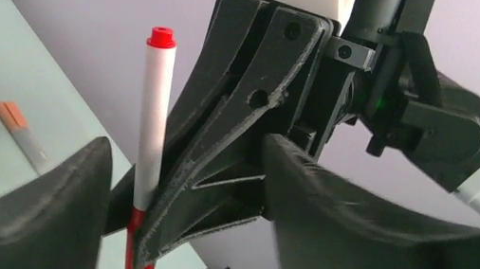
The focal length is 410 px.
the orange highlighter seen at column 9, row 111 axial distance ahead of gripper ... 235mm
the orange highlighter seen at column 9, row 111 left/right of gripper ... left
